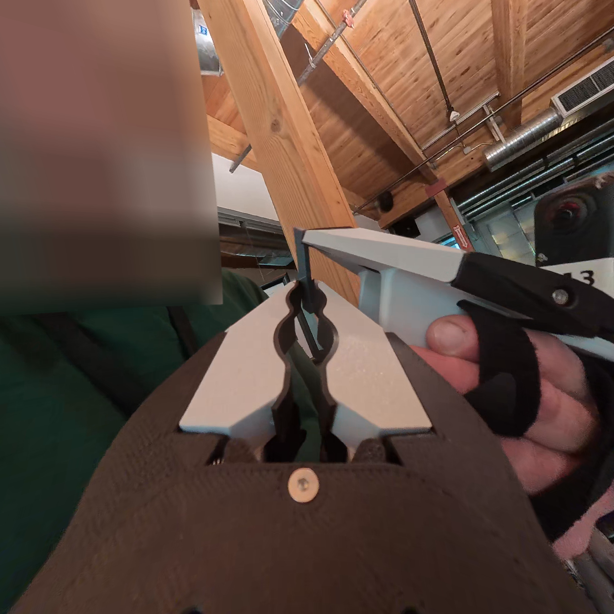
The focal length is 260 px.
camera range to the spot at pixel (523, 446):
10 centimetres
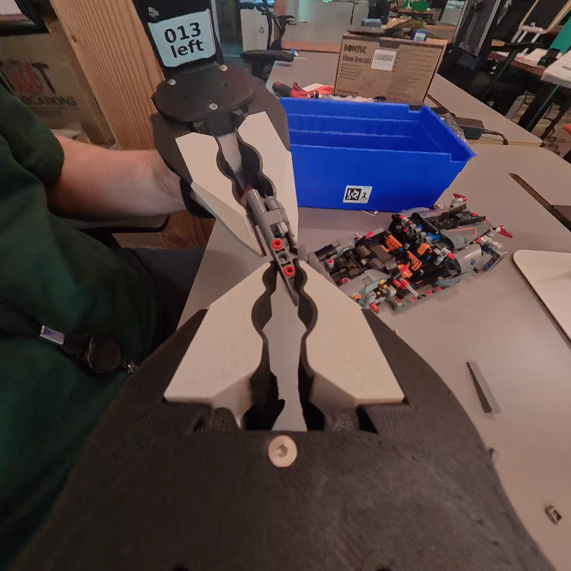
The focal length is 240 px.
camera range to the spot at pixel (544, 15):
189 centimetres
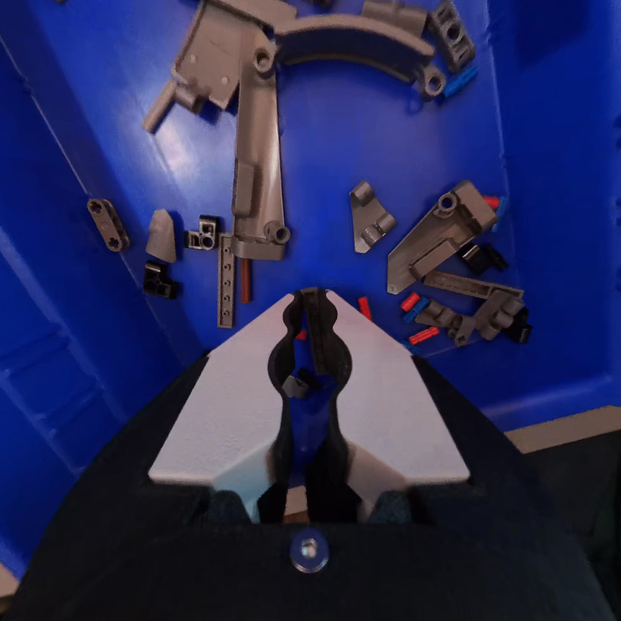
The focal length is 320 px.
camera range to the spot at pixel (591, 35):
10 centimetres
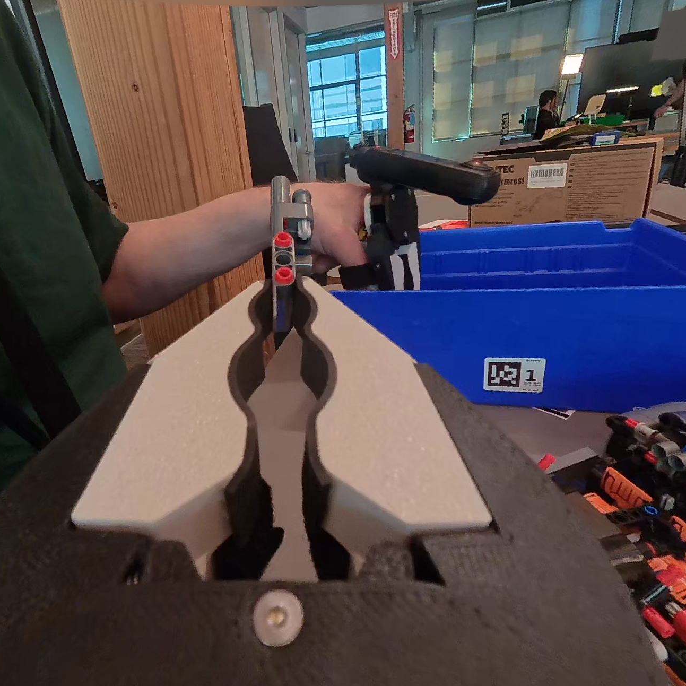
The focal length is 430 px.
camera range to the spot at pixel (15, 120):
21 centimetres
